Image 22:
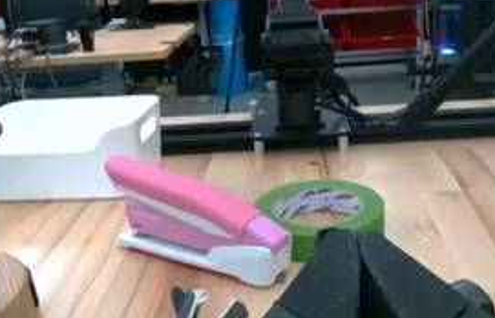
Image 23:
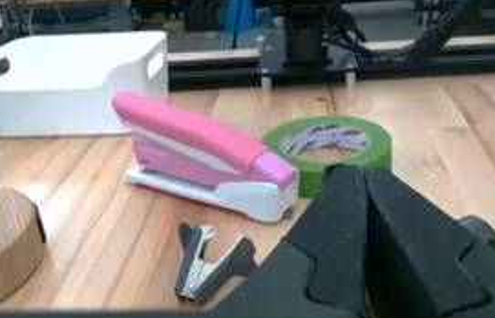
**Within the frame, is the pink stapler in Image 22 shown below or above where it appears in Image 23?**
below

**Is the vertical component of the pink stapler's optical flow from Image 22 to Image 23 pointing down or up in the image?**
up

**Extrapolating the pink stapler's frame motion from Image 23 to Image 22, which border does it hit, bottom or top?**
bottom

